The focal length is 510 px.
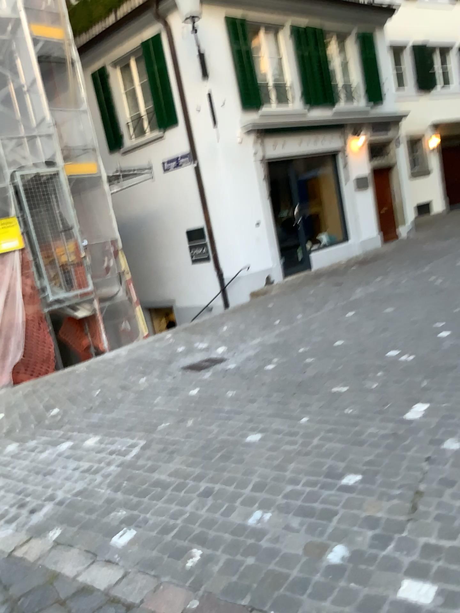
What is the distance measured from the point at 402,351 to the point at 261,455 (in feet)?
6.26

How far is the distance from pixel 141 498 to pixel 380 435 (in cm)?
140

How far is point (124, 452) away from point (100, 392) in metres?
1.55

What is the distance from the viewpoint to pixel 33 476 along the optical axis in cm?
340

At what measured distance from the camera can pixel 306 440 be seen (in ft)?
10.0

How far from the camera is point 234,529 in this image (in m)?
2.34

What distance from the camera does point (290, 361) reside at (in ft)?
15.6

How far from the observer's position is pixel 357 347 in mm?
4727

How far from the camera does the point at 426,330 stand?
4.75 m

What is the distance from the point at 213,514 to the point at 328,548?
642mm

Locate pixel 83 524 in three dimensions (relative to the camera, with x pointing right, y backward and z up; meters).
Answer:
(-0.76, -2.66, -1.17)

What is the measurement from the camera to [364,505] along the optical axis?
7.55 ft

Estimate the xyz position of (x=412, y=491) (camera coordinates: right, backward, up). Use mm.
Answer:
(839, -2330, -876)

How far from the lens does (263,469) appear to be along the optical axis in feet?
9.25

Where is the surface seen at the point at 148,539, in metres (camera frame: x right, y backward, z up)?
(-0.38, -2.41, -1.13)

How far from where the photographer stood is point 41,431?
4246 millimetres

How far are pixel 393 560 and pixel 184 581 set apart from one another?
2.74 feet
